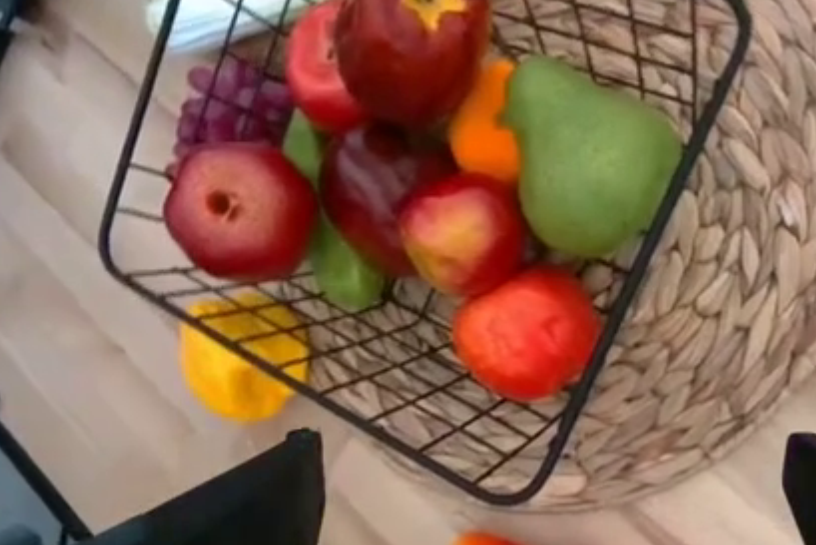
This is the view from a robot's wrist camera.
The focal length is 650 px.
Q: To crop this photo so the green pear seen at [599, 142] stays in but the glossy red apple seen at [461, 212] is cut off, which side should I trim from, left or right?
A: Left.
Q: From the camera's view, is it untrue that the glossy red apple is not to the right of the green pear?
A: No.
